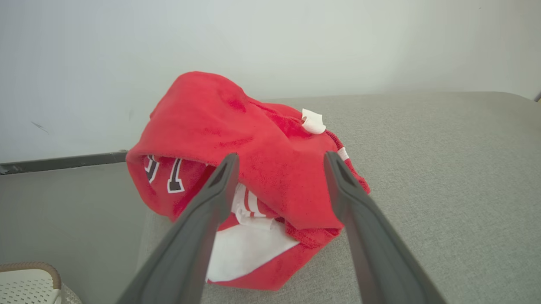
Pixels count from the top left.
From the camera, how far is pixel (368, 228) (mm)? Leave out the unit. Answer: 68
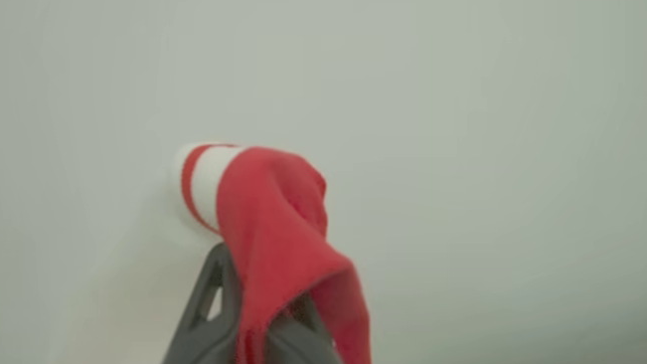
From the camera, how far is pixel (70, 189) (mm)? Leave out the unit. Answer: 551
